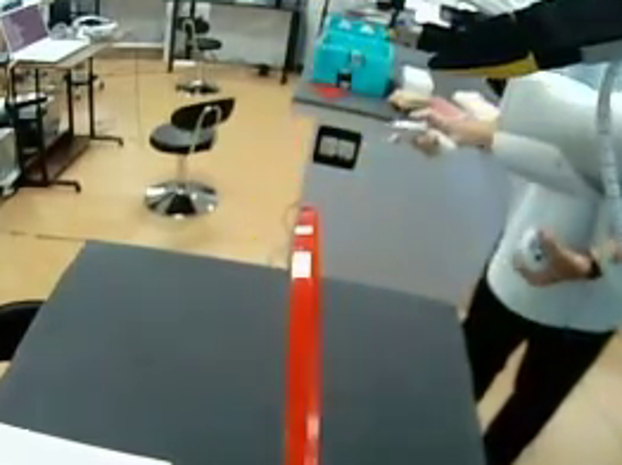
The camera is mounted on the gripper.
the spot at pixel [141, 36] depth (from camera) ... 4.72 m
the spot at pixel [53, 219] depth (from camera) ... 2.27 m
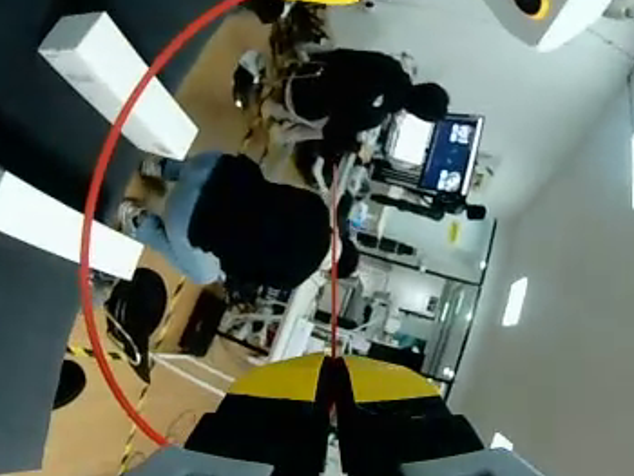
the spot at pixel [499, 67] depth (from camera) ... 2.74 m
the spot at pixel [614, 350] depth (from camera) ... 1.74 m
